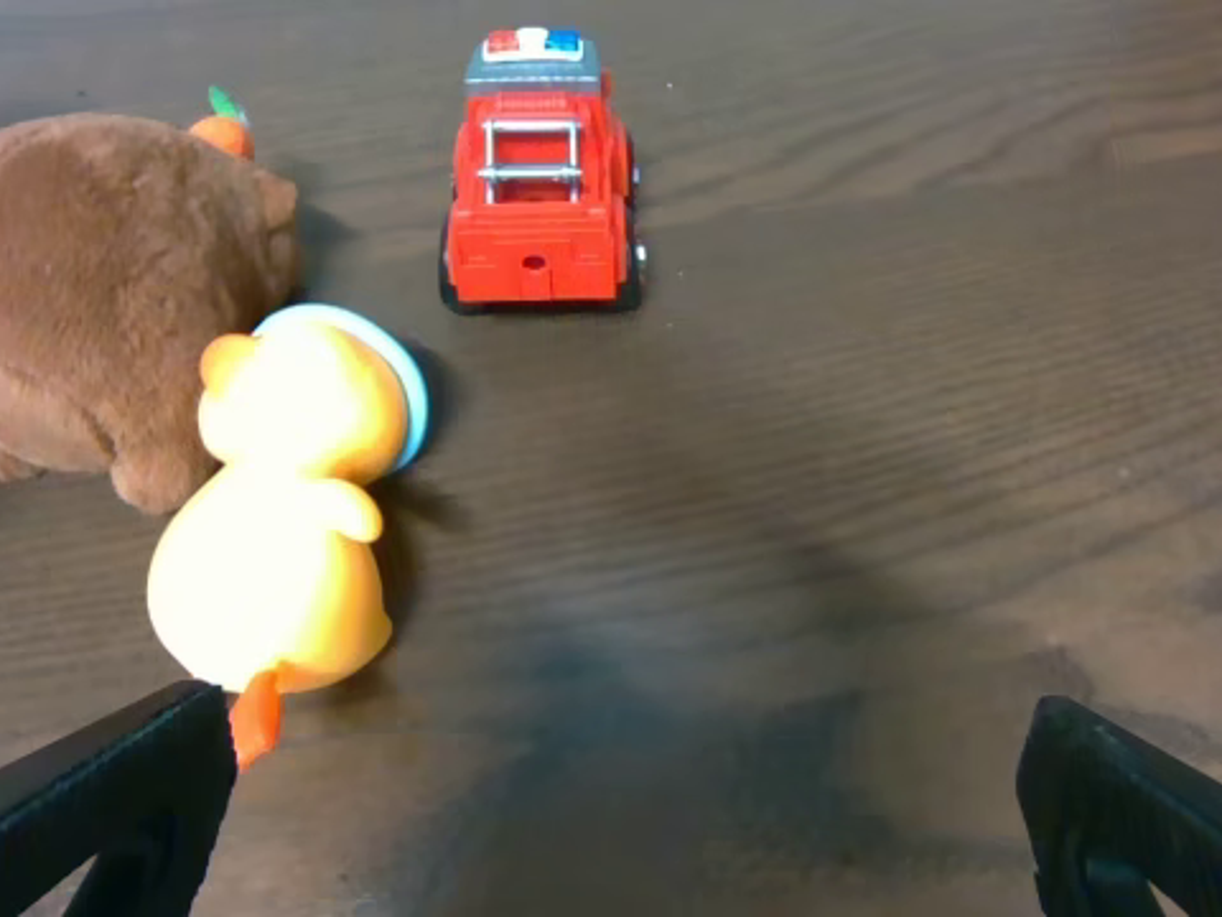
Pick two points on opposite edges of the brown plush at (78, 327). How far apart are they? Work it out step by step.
Real size ≈ 9.6 cm
Opposite edges: (46, 472), (126, 114)
Size in pixels = √((126 - 46)² + (472 - 114)²) = 367 px
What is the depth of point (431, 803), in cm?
19.2
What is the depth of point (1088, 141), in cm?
33.6
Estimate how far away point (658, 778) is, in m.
0.195
